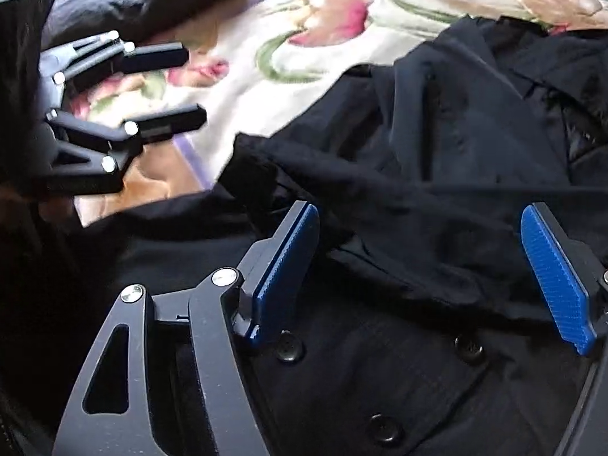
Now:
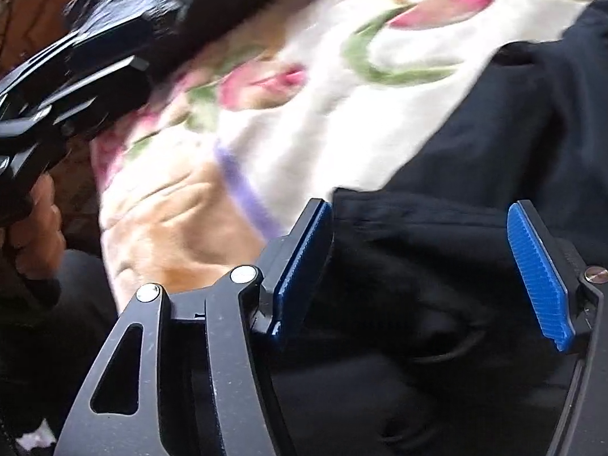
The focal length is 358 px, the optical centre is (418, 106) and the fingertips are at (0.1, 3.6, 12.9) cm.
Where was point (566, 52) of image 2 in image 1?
[392, 73]
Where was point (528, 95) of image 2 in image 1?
[362, 96]
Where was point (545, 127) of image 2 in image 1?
[367, 117]
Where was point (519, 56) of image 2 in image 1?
[363, 72]
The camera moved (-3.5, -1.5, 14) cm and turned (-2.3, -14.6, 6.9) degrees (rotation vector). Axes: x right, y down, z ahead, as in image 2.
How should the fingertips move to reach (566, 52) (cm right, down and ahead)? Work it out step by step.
Match in image 1: (392, 73)
Lens distortion: too large to triangulate
Estimated depth ≈ 21.6 cm
Right of the camera ≈ 9.6 cm
Down from the camera ≈ -3.5 cm
From the fingertips = (right, down, depth) - fingertips = (9.6, -3.5, 21.6) - (0.1, 3.6, 12.9) = (9.5, -7.1, 8.7) cm
Between the fingers? no
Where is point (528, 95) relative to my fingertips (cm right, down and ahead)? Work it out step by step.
Match in image 1: (362, 96)
Lens distortion: too large to triangulate
Estimated depth ≈ 20.0 cm
Right of the camera ≈ 6.4 cm
Down from the camera ≈ -0.7 cm
From the fingertips = (right, down, depth) - fingertips = (6.4, -0.7, 20.0) - (0.1, 3.6, 12.9) = (6.3, -4.3, 7.1) cm
Between the fingers? no
